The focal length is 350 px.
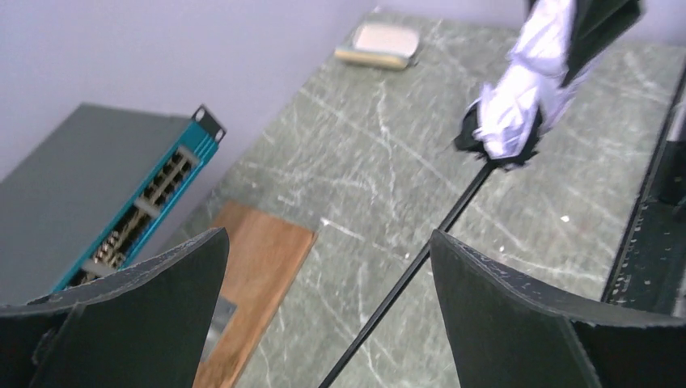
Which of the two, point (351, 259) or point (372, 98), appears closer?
point (351, 259)

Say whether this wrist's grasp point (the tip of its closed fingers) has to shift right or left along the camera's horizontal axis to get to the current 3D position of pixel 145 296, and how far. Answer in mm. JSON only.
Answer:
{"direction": "left", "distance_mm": 43}

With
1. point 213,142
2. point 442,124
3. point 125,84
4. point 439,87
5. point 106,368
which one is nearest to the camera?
point 106,368

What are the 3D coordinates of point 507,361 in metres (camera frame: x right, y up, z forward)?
(0.038, -0.038, 0.080)

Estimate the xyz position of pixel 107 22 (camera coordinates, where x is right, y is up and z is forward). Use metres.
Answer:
(-0.345, 0.257, 0.509)

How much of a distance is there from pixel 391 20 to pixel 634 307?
81.1 cm

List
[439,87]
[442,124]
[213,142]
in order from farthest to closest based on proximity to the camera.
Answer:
[439,87], [442,124], [213,142]

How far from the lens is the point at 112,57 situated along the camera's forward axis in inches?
20.79

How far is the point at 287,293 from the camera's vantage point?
58.5 cm

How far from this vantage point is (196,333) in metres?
0.117

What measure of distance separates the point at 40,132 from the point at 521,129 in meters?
0.612

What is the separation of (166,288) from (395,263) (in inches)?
19.30

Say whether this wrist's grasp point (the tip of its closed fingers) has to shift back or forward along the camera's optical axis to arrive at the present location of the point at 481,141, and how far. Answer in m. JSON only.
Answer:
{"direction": "forward", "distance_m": 0.147}

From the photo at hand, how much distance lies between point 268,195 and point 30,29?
16.65 inches

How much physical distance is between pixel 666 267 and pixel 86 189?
2.310ft

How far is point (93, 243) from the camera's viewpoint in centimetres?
29.9

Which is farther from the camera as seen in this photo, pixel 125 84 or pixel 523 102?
pixel 125 84

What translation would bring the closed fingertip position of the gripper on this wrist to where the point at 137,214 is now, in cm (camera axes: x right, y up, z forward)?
(-18.6, 0.0, 17.7)

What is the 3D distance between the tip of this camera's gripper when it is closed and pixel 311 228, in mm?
497

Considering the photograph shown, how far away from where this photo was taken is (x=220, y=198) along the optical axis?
0.744m

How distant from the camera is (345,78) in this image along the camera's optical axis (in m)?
0.841

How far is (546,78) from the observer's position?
282 mm

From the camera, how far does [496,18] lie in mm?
815

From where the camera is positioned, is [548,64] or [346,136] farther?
[346,136]

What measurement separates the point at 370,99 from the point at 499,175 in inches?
12.97

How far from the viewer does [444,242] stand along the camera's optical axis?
0.129 meters

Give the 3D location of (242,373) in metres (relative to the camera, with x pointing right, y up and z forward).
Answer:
(-0.153, -0.272, 0.532)
